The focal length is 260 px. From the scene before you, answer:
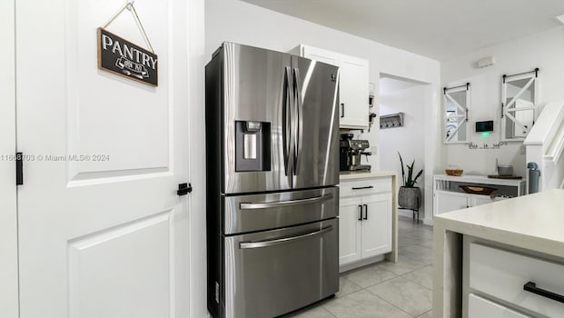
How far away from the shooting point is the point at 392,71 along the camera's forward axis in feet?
12.3

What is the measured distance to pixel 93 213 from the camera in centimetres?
98

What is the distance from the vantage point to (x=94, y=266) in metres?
1.01

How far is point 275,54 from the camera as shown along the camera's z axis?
173 centimetres

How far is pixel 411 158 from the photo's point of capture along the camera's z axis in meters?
4.78

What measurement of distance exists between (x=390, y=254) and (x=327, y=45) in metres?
2.52

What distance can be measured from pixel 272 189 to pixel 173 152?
65cm

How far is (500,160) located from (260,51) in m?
3.86

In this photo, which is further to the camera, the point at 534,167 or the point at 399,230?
the point at 399,230

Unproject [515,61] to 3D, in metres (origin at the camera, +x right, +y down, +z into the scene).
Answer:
(3.19, -1.33, 3.53)

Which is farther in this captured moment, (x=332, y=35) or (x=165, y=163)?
(x=332, y=35)

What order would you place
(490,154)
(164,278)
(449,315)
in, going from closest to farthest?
(449,315)
(164,278)
(490,154)

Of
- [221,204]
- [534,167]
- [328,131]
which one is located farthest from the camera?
[534,167]

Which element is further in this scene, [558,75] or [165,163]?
[558,75]

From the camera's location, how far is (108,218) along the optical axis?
1037mm

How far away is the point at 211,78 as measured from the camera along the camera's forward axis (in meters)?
1.83

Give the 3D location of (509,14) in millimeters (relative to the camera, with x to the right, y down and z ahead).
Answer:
(2516, -1605, 2864)

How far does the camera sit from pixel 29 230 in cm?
80

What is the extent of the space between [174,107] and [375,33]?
9.50ft

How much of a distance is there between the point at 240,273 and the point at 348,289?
3.64 feet

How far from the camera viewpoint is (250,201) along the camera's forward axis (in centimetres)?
166

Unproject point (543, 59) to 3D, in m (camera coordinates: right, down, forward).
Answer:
(3.34, -1.27, 3.30)

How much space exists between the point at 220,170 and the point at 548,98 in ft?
13.7
